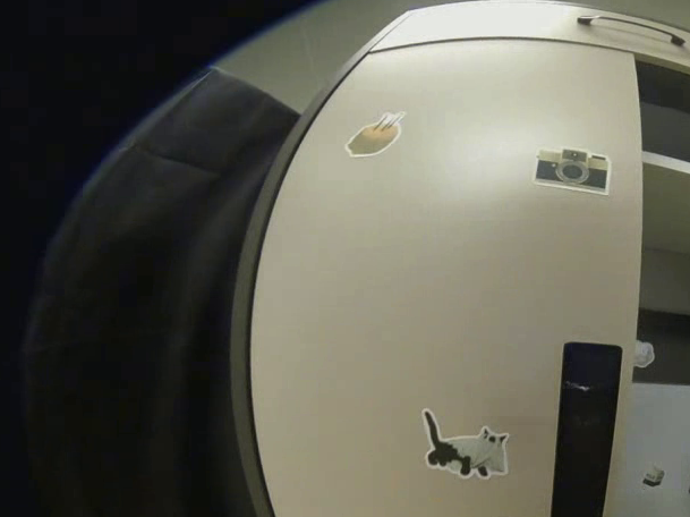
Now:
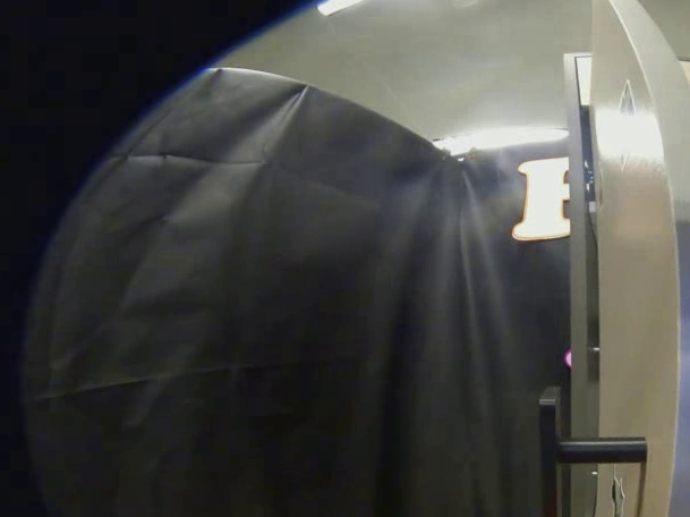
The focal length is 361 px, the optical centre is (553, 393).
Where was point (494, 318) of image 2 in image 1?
hidden
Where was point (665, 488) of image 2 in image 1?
moved
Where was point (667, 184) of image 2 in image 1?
moved
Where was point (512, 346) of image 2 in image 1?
hidden
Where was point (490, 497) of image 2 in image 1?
hidden
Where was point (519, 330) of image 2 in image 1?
hidden
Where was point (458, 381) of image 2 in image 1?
hidden
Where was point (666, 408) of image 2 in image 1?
moved
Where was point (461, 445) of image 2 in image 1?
hidden
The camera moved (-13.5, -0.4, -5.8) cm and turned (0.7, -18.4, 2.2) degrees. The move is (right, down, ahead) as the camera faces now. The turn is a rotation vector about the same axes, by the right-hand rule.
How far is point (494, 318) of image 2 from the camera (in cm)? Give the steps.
In image 1: hidden, so can't triangulate
Estimated depth ≈ 87.0 cm
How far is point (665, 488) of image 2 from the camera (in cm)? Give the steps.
In image 1: it moved, so can't triangulate
Estimated depth ≈ 10.0 cm
